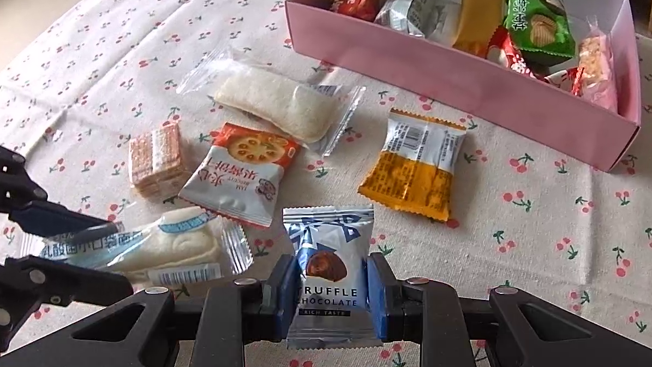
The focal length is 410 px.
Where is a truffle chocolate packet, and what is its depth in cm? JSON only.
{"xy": [329, 274], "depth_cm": 12.7}
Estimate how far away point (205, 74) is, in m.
0.30
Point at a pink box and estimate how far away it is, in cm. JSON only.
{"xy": [470, 83], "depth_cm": 24.5}
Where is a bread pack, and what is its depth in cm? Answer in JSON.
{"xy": [180, 247], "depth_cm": 17.3}
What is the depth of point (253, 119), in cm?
26.8
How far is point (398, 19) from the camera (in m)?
0.28
